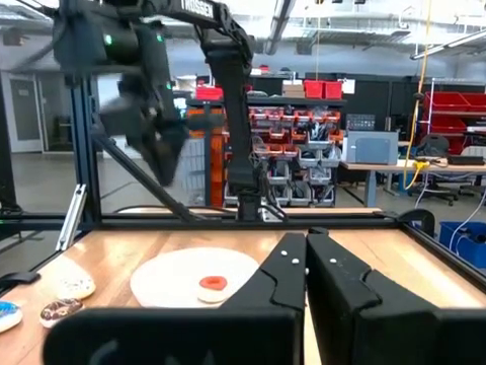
Determine the left-right offset of the red donut seen at (212, 286) from the fingertips. A rough figure will do. Reply in plain English.
Answer: Maybe 10 cm left.
In the end effector frame, what up/down move lines me up with the red donut seen at (212, 286)? A rough figure will do. Reply in plain English.
Answer: Go 25 cm down.
Along the gripper's pointing direction, would the red donut seen at (212, 286) lie beyond a 40 cm advance? Yes or no?
Answer: No
